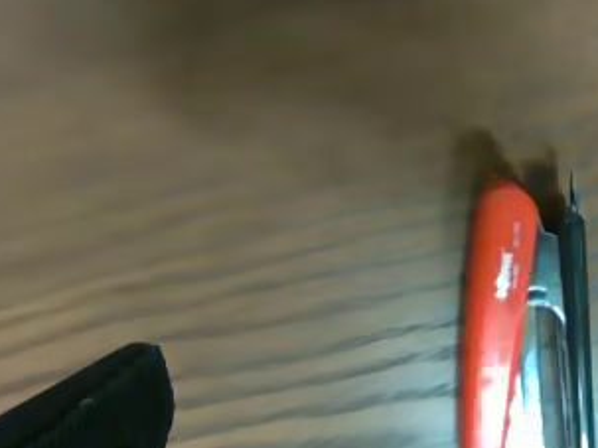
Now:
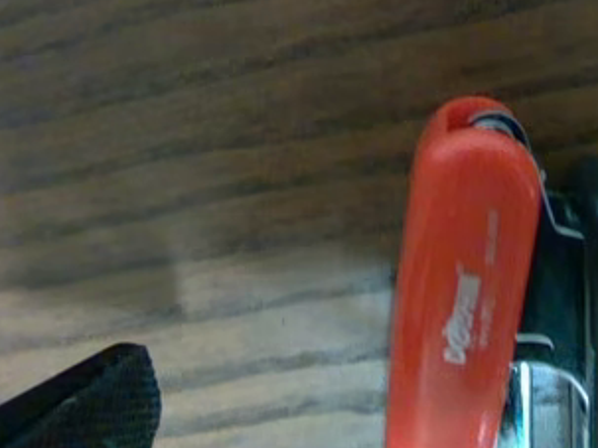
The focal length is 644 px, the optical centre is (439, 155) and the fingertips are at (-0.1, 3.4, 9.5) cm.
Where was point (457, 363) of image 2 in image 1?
[502, 298]
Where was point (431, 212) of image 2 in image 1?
[484, 221]
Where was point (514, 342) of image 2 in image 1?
[528, 289]
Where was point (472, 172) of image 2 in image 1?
[505, 204]
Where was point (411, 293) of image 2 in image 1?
[479, 264]
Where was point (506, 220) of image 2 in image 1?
[523, 225]
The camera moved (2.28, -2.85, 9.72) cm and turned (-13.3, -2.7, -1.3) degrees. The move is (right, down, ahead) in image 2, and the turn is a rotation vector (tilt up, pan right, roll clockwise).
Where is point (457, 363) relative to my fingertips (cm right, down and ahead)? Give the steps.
In image 1: (502, 298)
Lens distortion: small
With the camera's turn undone = (502, 298) rotated by (13.3, 2.7, 1.3) degrees = (530, 148)
Parallax in y = 148 - 363 = -215 px
Pixels from centre = 148 - 155 = -7 px
Depth = (focal length * move down - pixels from centre * move ahead) / parallax = (644 * (-2.85) - (-7) * 9.72) / (-215) = (-1835.4 - (-68.04)) / (-215) = -1767.36 / (-215) = 8.2 cm
Right of the camera = (x - centre x) * depth / focal length = (457 - 439) * 8.2 / 644 = 0.2 cm
Down from the camera = (y - centre y) * depth / focal length = (363 - 155) * 8.2 / 644 = 2.6 cm
Offset = (right, down, depth) - fingertips = (0.2, 2.6, 8.2) - (-0.1, 3.4, 9.5) = (0.3, -0.8, -1.3) cm
Would the fingertips close on that exact spot? maybe
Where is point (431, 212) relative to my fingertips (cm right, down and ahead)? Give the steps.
In image 1: (484, 221)
Lens distortion: small
With the camera's turn undone = (484, 221) rotated by (13.3, 2.7, 1.3) degrees = (515, 72)
Parallax in y = 72 - 212 = -140 px
Pixels from centre = 72 - 155 = -83 px
Depth = (focal length * move down - pixels from centre * move ahead) / parallax = (644 * (-2.85) - (-83) * 9.72) / (-140) = (-1835.4 - (-806.76)) / (-140) = -1028.64 / (-140) = 7.3 cm
Right of the camera = (x - centre x) * depth / focal length = (431 - 439) * 7.3 / 644 = -0.1 cm
Down from the camera = (y - centre y) * depth / focal length = (212 - 155) * 7.3 / 644 = 0.6 cm
Offset = (right, down, depth) - fingertips = (-0.1, 0.6, 7.3) - (-0.1, 3.4, 9.5) = (0.0, -2.8, -2.2) cm
Would the fingertips close on that exact spot? no
